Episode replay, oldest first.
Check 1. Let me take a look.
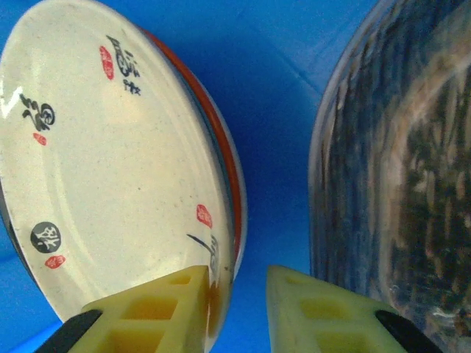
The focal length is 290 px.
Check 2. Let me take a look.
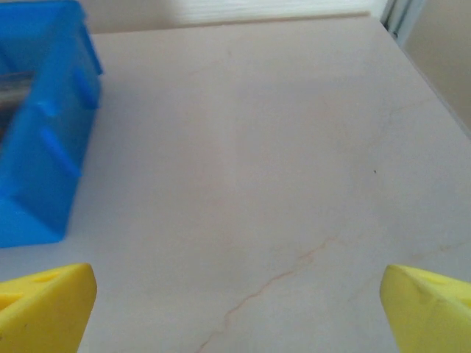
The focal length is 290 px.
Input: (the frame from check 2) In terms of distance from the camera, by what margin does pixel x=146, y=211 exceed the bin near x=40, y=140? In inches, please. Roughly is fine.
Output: 2
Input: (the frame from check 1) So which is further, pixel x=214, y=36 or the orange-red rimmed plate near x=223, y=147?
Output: pixel x=214, y=36
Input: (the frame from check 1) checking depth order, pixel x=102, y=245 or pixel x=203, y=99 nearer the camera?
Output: pixel x=203, y=99
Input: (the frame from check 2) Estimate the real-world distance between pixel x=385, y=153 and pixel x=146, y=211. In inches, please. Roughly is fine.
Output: 10
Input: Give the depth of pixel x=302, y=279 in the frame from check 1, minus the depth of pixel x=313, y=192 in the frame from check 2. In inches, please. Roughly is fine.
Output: -7
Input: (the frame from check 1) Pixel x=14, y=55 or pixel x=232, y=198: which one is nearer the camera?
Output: pixel x=232, y=198
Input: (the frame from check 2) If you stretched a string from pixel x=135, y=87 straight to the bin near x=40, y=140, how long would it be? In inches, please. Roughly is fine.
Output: 7
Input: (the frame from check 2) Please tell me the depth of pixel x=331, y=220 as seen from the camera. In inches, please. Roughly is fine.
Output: 10
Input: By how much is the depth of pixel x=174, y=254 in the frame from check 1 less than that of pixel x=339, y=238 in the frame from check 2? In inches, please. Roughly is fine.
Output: 4
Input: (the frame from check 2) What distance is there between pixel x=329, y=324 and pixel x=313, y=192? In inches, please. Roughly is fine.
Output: 4
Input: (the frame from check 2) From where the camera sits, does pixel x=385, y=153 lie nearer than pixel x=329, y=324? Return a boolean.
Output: False
